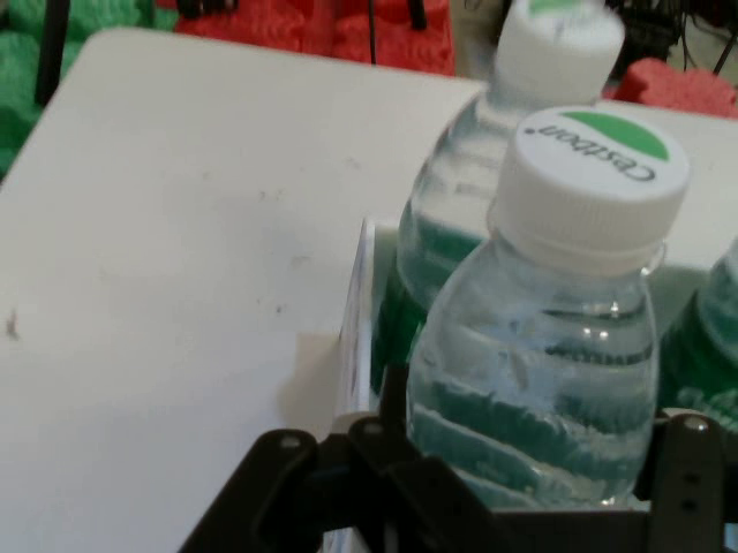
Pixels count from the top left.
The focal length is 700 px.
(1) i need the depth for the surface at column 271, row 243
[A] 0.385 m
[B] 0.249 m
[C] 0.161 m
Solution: A
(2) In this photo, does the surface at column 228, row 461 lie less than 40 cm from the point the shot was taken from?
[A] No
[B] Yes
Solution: B
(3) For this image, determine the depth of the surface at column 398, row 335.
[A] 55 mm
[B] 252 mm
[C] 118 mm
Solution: B
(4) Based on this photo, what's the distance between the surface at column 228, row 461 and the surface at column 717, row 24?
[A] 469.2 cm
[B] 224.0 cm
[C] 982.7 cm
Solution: B
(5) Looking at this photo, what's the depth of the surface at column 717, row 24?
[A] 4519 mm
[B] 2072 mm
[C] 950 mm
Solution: B
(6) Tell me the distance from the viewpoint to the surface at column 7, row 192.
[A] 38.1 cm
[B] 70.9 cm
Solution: A
